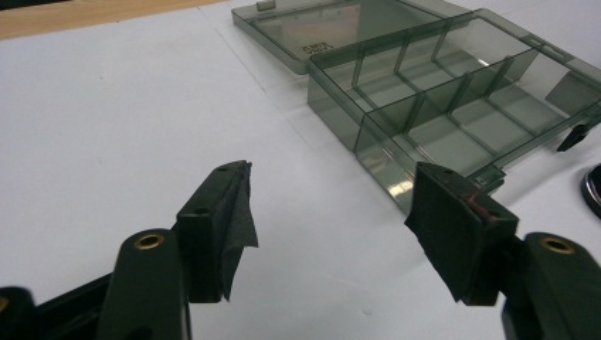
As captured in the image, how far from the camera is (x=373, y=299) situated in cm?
15.7

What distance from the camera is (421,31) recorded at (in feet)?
0.84

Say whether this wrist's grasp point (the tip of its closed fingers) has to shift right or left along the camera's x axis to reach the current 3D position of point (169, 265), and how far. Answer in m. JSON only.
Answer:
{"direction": "left", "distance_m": 0.036}

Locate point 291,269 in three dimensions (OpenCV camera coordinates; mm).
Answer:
(-4, 53, 163)

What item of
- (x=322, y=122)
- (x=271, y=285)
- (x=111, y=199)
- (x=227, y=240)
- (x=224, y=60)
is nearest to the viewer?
(x=227, y=240)

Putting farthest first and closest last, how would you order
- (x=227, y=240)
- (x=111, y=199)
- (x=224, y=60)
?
(x=224, y=60)
(x=111, y=199)
(x=227, y=240)

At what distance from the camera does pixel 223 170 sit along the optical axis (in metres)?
0.10

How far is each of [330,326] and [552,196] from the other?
0.588ft

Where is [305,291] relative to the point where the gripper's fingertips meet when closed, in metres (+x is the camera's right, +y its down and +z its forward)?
(-0.008, 0.055, 0.044)

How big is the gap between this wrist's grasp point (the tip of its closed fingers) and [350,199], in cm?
8.5

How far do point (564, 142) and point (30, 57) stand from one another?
16.83 inches

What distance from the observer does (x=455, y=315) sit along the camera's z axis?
155mm

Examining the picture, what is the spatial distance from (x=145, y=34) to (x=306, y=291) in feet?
0.90

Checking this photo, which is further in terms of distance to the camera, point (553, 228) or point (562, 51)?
point (562, 51)

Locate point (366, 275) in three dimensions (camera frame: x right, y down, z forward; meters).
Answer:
(0.036, 0.057, 0.164)

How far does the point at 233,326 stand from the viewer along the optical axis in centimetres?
14.4

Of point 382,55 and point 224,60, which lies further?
point 224,60

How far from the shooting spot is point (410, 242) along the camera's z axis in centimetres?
17.9

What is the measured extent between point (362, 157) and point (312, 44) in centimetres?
14.9

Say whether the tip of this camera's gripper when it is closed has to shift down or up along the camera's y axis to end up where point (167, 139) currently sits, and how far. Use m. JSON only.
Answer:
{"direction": "up", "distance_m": 0.028}

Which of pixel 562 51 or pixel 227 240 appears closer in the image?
pixel 227 240

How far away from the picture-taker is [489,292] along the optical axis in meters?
0.07

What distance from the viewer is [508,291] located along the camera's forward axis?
6.7 cm

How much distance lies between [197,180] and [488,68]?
22.4cm

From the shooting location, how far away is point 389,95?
0.26m

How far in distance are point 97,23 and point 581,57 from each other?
0.50 meters

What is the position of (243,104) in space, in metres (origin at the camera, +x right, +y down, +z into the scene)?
(-0.044, -0.051, 0.240)
